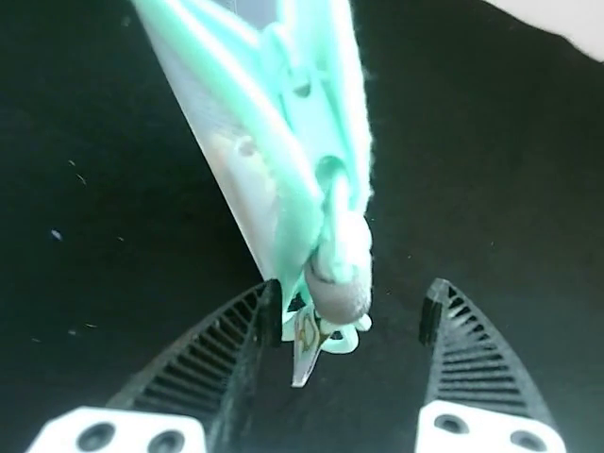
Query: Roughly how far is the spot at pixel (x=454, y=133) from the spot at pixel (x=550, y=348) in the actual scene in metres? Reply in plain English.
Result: In the real scene, the spot at pixel (x=454, y=133) and the spot at pixel (x=550, y=348) are separated by 0.170 m, point to point.
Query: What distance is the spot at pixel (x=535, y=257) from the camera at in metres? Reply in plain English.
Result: The distance between the lens and the spot at pixel (x=535, y=257) is 0.309 m.
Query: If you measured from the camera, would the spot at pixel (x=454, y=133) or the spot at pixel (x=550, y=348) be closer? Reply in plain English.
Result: Comparing how far the spot at pixel (x=454, y=133) and the spot at pixel (x=550, y=348) are from the camera, the nearer is the spot at pixel (x=550, y=348).
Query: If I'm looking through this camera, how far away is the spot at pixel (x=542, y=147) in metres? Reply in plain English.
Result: The z-distance from the camera to the spot at pixel (x=542, y=147) is 0.348 m.
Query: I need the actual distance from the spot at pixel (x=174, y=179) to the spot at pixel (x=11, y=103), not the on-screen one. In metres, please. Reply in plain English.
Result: The actual distance between the spot at pixel (x=174, y=179) and the spot at pixel (x=11, y=103) is close to 0.115 m.
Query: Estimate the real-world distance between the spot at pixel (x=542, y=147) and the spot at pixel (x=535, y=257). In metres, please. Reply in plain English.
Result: A straight line from the spot at pixel (x=542, y=147) to the spot at pixel (x=535, y=257) would be 0.098 m long.
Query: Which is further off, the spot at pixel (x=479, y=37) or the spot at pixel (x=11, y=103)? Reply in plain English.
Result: From the camera's viewpoint, the farther of the spot at pixel (x=479, y=37) and the spot at pixel (x=11, y=103) is the spot at pixel (x=479, y=37).
